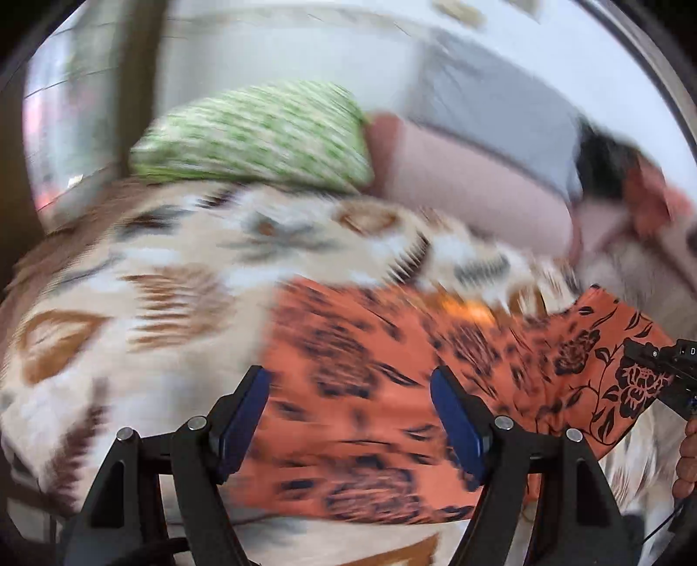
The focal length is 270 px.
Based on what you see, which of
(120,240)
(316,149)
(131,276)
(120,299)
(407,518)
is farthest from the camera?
(316,149)

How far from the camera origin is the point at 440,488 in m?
0.161

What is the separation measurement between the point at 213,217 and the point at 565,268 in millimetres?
953

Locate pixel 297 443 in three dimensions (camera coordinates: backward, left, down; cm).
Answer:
(-17.2, 3.6, 10.4)

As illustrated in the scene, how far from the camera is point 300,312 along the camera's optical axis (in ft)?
0.829

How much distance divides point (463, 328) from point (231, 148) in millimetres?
495

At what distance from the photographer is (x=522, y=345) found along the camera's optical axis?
314mm

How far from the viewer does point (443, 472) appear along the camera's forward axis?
0.553 ft

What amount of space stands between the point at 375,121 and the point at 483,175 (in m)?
0.325

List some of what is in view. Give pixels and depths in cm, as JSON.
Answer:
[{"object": "bed", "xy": [130, 283], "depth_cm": 25.1}, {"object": "pink bolster", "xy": [471, 183], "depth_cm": 59.4}, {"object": "orange cloth", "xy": [370, 391], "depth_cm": 21.7}, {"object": "green pillow", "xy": [253, 134], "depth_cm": 41.6}]

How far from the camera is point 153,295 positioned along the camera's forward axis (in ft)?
0.824

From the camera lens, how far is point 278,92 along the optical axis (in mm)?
444

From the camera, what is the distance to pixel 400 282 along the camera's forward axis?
38.0 cm

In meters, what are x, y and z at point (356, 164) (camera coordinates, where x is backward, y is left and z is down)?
(-0.501, -0.020, -0.276)

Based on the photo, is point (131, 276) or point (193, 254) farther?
point (193, 254)

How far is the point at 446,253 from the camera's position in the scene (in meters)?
0.483

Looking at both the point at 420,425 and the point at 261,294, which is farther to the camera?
the point at 261,294

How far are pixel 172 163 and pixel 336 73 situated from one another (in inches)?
24.14
